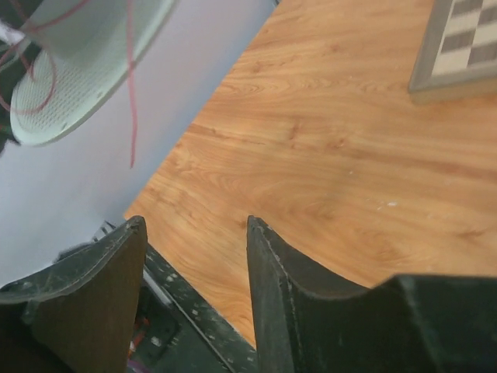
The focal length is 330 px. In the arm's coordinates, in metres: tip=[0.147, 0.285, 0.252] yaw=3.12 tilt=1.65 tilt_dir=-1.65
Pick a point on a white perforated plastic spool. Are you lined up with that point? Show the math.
White perforated plastic spool: pixel (84, 42)
Spot straight below the gripper: (379, 364)
Offset right in the picture ≈ -0.027 m
Offset up in the picture ≈ 0.105 m
Picture right, in the arm's axes = (cos(yaw), sin(yaw)) = (cos(3.12), sin(3.12)) = (-1.000, 0.022)
Picture up, in the arm's axes = (-sin(yaw), cos(yaw)) = (-0.022, -1.000)
Move = offset right · picture right + offset up · picture up = -0.027 · (-1.000, 0.022) + 0.105 · (-0.022, -1.000) = (0.025, -0.106) m
Target = tip + move = (0.147, 0.285) + (0.025, -0.106) = (0.172, 0.179) m
Distance to move = √(0.025² + (-0.106)²) = 0.109 m
Lined up (within 0.02 m)? 0.109 ≥ 0.02, so no
